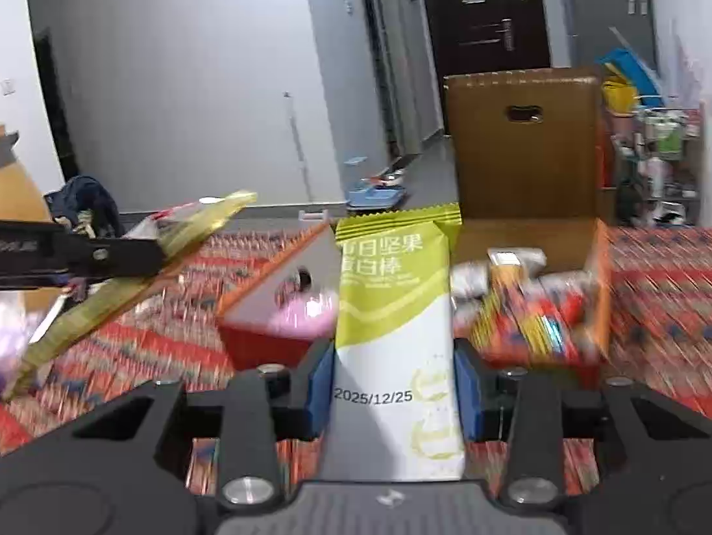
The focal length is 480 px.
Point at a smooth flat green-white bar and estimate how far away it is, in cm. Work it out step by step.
Position in the image: (395, 319)
Edges: (334, 344), (452, 342)
Apparent span = √((452 − 334)² + (344 − 342)²) = 118 px
True span ≈ 3.2 cm
Depth = focal length × true span / apparent span = 480 × 3.2 / 118 = 13.0 cm
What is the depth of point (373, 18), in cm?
348.3
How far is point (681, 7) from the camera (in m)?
1.637
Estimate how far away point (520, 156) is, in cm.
113.0
